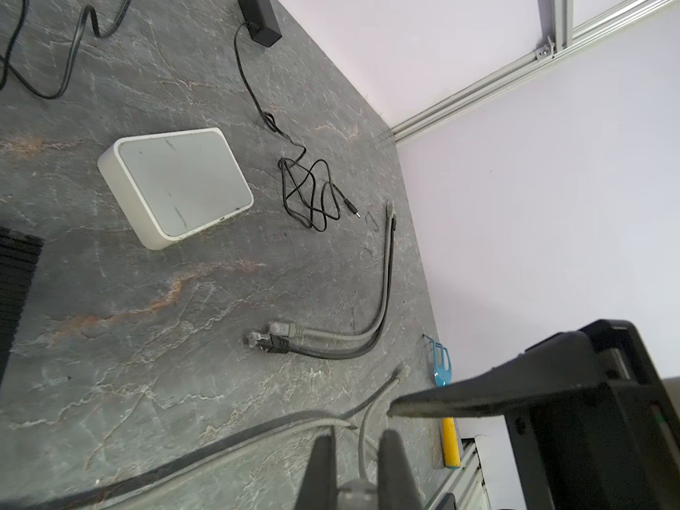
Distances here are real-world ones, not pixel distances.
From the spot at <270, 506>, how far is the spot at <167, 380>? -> 0.13 m
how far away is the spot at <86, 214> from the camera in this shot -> 0.22 m
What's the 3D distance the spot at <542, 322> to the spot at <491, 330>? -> 0.10 m
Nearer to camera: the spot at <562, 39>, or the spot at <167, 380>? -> the spot at <167, 380>
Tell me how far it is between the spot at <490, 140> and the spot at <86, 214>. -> 0.81 m
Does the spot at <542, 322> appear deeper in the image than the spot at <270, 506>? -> yep
